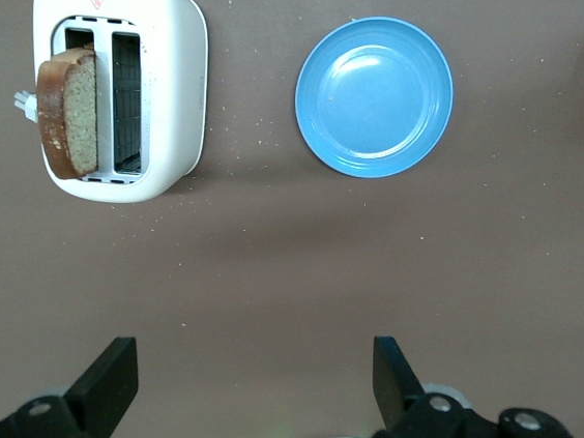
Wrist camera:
In the gripper's frame, the toaster at pixel (118,86) sits relative to its pointing line, up or down, at 14.6 cm up.
To bring the tool in line with the toaster at pixel (118,86), nudge it left.
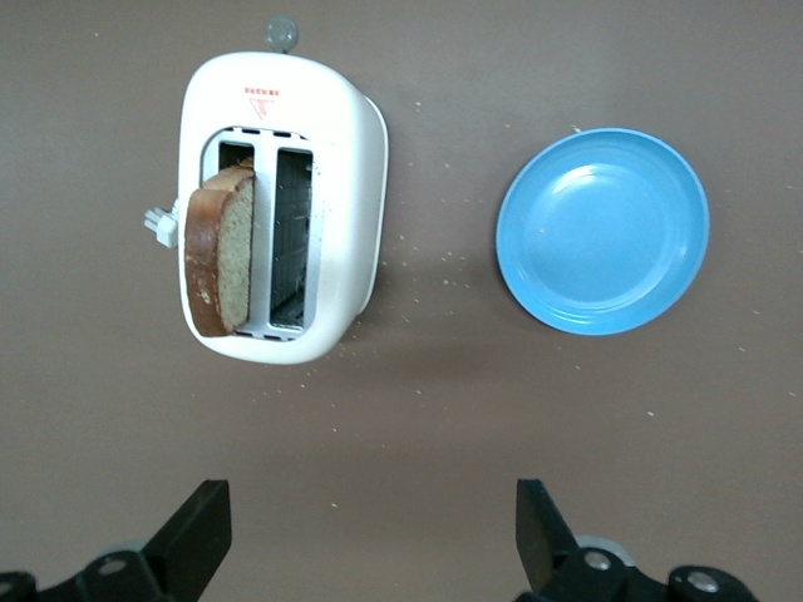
In the gripper's frame, the toaster at pixel (281,207) sits relative to its pointing line, up or down, at 11.8 cm up.
To bring the tool in line with the toaster at pixel (281,207), nudge it left.
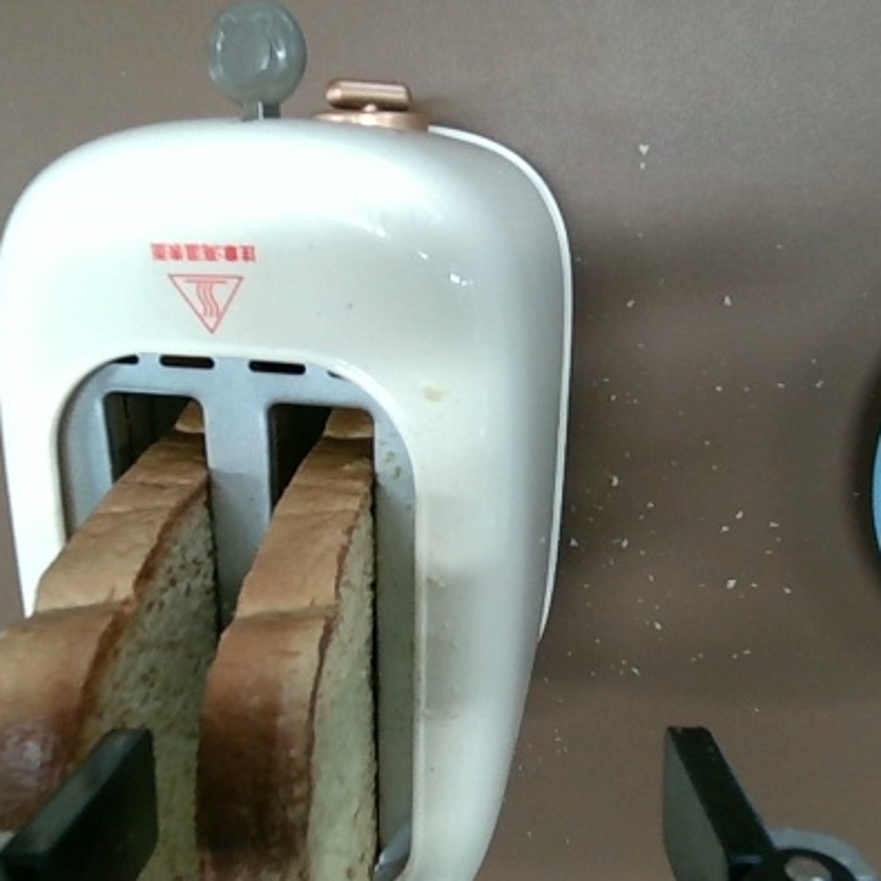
In the gripper's frame, the white toaster at pixel (279,297) sits relative to its pointing line, up or down, at 8.6 cm up.
To bring the tool in line with the white toaster at pixel (279,297), nudge it left.
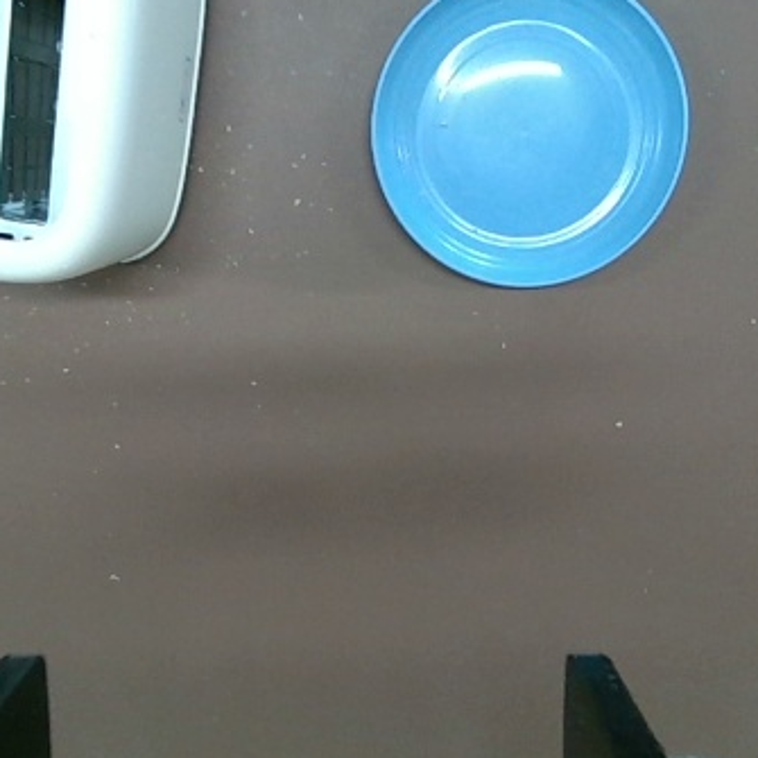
In the gripper's frame, the toaster at pixel (23,41) sits relative to its pointing line, up or down, at 18.6 cm up.
To bring the tool in line with the toaster at pixel (23,41), nudge it left.
